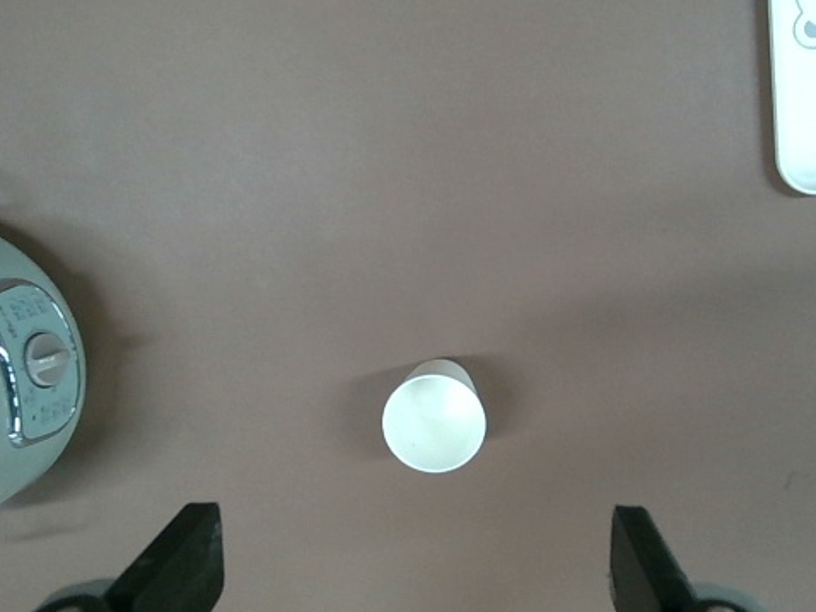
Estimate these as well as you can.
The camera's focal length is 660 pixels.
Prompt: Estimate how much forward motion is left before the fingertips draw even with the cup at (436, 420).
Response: 31.8 centimeters

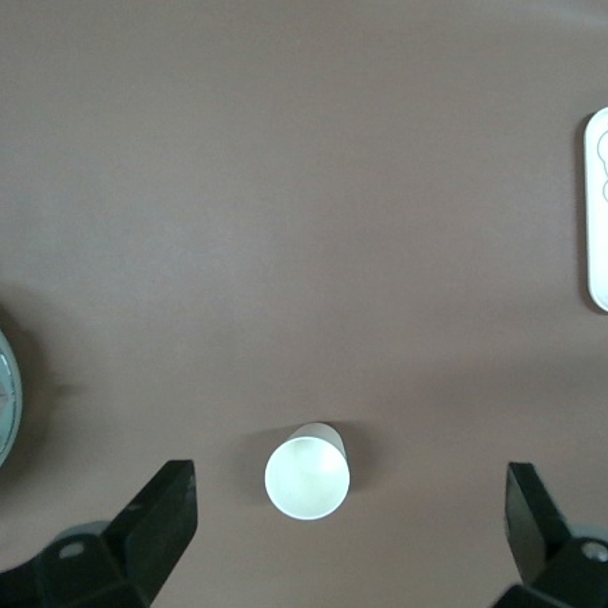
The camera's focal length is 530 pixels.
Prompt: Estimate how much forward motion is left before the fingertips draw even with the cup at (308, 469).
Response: 30.0 centimeters

